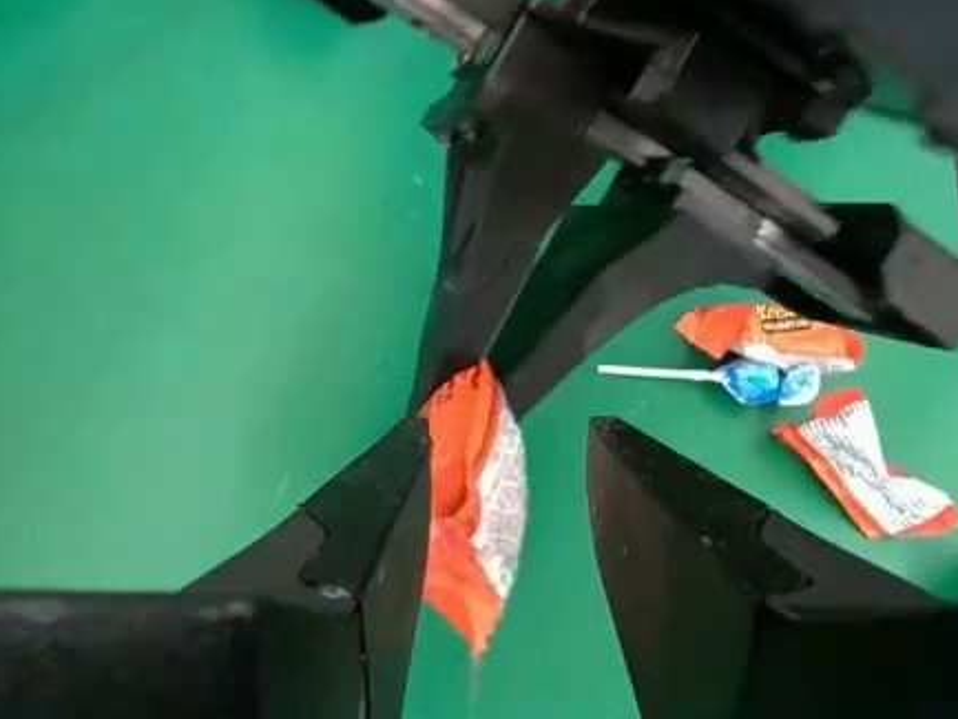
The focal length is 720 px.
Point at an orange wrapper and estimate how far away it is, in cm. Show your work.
Position in the image: (773, 335)
Edges: (678, 321), (865, 347)
Span in pixels = √((865 − 678)² + (347 − 321)²) = 189 px
Physical span ≈ 7.9 cm
Distance from the camera = focal length × physical span ÷ span in pixels = 720 × 7.9 ÷ 189 = 30.1 cm
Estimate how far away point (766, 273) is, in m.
0.152
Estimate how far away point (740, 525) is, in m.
0.069
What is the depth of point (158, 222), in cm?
29.4
